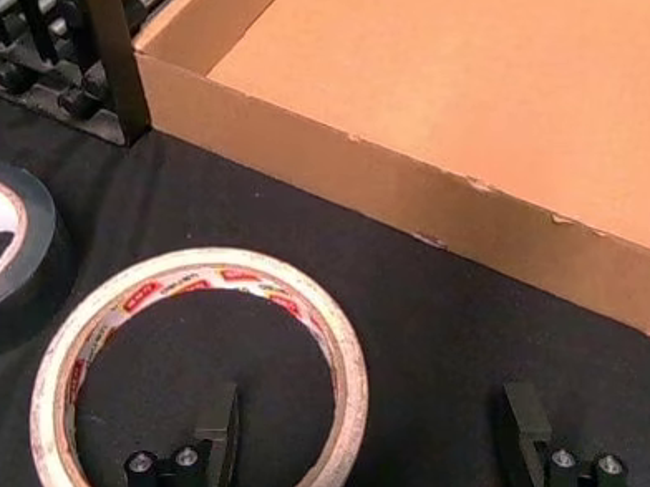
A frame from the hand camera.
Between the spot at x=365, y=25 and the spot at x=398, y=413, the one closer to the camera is the spot at x=398, y=413.
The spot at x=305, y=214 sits 23.1 centimeters from the camera.
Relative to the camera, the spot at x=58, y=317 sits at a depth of 20.6 centimeters.
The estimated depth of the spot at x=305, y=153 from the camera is 22.0 centimeters.
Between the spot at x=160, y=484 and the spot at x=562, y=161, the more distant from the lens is the spot at x=562, y=161.
